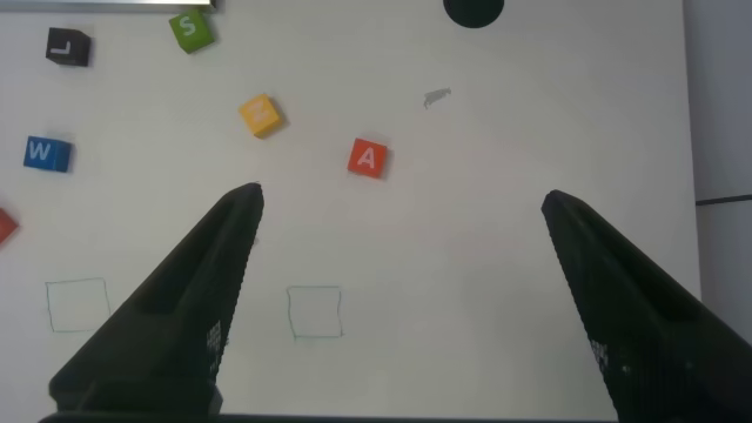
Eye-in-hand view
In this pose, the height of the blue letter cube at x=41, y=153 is 1.6 centimeters.
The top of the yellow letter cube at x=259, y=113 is 1.6 centimeters above the tabletop.
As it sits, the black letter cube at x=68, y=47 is 1.7 centimeters tall.
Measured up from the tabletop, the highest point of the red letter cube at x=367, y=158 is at 1.6 centimeters.
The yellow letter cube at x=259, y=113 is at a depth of 35.1 centimeters.
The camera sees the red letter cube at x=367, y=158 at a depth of 34.8 centimeters.
